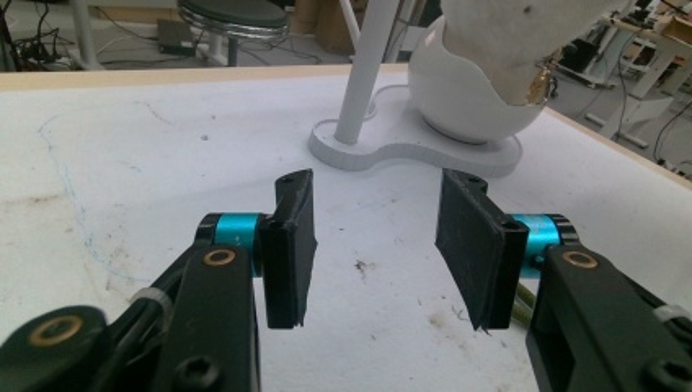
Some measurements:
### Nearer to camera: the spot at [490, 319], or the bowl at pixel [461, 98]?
the spot at [490, 319]

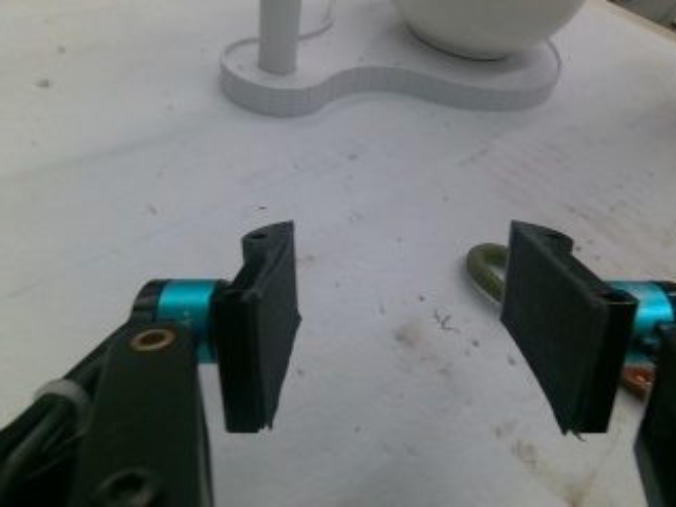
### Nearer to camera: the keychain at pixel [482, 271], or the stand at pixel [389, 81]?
the keychain

